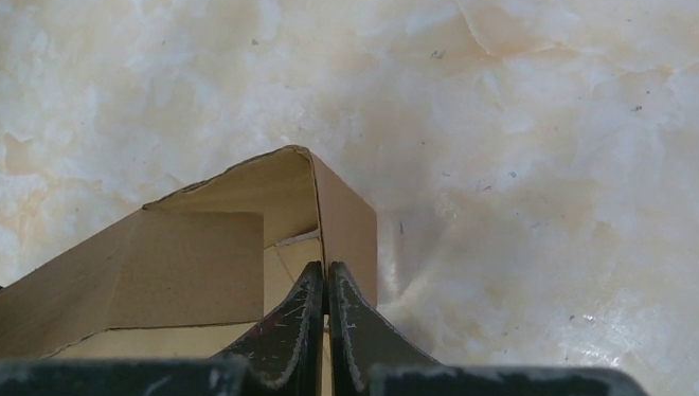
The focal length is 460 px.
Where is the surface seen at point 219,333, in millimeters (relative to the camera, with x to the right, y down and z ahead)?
(-45, 47, 156)

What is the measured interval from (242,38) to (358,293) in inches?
7.59

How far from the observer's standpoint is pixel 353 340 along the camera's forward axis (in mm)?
84

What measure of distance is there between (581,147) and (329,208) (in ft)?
0.383

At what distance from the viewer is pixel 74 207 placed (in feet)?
0.978

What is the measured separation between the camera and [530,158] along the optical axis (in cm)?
20.4

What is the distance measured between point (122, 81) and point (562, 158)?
0.841 feet

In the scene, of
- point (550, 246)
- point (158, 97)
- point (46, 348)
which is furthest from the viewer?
point (158, 97)

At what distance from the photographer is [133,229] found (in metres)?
0.158

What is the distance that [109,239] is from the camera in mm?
159

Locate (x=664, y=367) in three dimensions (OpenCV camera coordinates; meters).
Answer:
(0.128, 0.069, 0.185)

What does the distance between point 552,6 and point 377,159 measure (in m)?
0.102

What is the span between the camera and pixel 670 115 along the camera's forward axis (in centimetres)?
18.6

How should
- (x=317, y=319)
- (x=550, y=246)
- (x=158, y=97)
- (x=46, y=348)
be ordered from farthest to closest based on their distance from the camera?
(x=158, y=97) > (x=550, y=246) > (x=46, y=348) > (x=317, y=319)

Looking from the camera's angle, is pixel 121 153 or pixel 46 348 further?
pixel 121 153

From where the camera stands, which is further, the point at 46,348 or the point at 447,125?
the point at 447,125

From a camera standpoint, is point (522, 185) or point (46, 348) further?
point (522, 185)

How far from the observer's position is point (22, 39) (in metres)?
0.317

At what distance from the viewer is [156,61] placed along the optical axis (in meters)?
0.276

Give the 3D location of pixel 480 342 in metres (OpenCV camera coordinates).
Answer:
(0.060, 0.066, 0.210)

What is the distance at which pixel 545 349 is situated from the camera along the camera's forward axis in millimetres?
200

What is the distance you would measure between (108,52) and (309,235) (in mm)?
189
